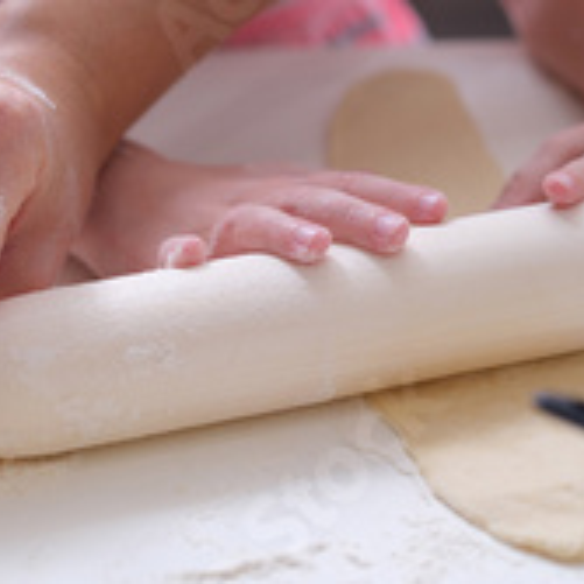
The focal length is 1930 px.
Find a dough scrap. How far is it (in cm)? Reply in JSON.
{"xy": [494, 403], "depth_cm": 58.6}
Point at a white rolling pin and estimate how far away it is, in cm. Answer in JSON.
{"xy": [292, 326], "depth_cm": 56.8}
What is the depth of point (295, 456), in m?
0.57
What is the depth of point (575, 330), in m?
0.59
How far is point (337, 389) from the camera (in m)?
0.58
